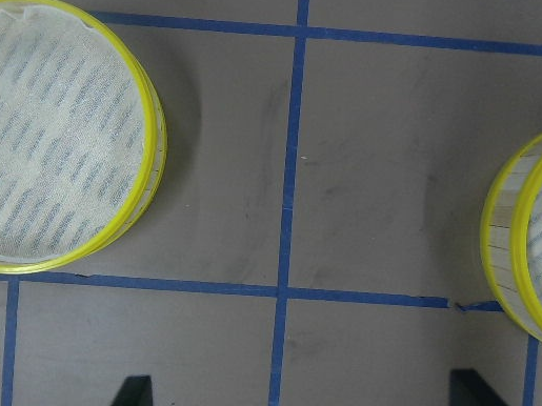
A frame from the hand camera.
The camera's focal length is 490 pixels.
Q: Camera distance of the point at (x=100, y=336)? (Unit: centimeters) Return JSON.
A: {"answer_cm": 44.1}
Q: From this vantage point, how far off is the point at (x=425, y=147)? (Unit: centimeters) Return JSON.
A: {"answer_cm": 44.6}
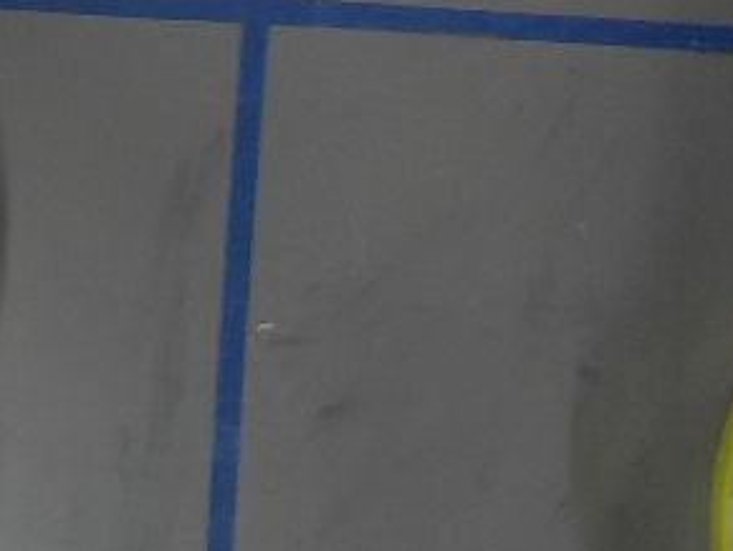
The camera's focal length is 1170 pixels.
Q: Camera distance of the point at (x=72, y=251)? (Unit: centimeters) Return JSON.
A: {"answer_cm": 41.6}
Q: From this vantage point, how far off is the point at (x=163, y=34)? (Unit: centimeters) Return JSON.
A: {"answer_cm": 42.3}
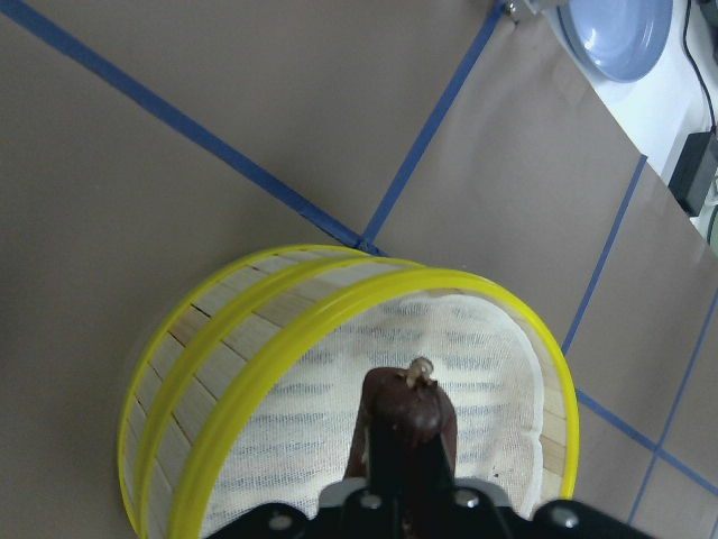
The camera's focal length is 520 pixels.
Q: Camera distance of the point at (x=112, y=90)? (Unit: centimeters) Return JSON.
A: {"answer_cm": 25.6}
Q: From this vantage point, how far off is the point at (x=429, y=52)? (Unit: centimeters) Return JSON.
A: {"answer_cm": 35.6}
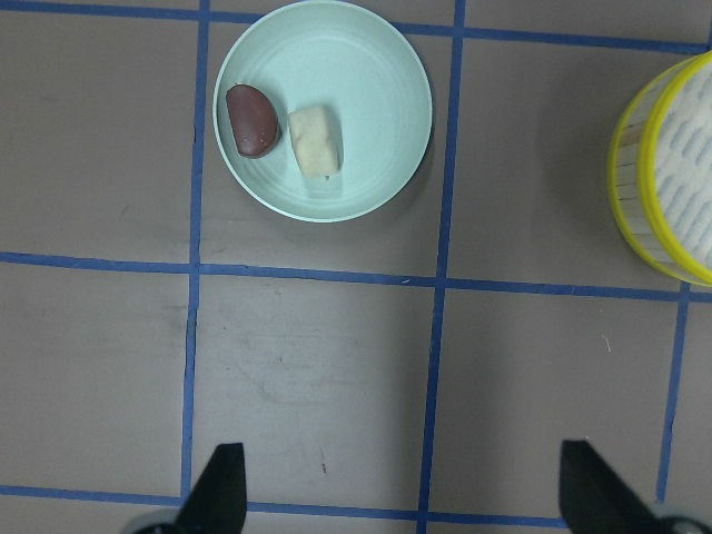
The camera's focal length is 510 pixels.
Q: Camera distance of the point at (x=95, y=273)? (Unit: centimeters) Return JSON.
A: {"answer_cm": 50.3}
Q: From this vantage point, how far off is the point at (x=433, y=114)? (Unit: centimeters) Return JSON.
A: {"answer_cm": 49.3}
